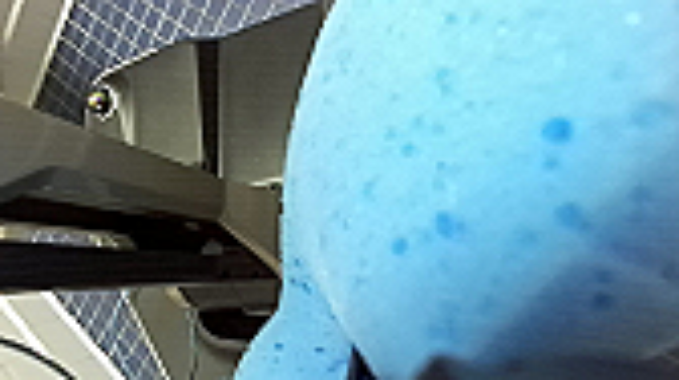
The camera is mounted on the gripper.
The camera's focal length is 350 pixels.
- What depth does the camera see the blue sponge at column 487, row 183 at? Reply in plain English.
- The z-distance from the camera to the blue sponge at column 487, row 183 is 2.2 in.
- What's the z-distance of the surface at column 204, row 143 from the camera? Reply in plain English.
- The estimated depth of the surface at column 204, row 143 from the camera is 18.8 in.
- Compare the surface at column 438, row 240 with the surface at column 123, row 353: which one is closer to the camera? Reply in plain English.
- Comparing how far the surface at column 438, row 240 and the surface at column 123, row 353 are from the camera, the nearer is the surface at column 438, row 240.
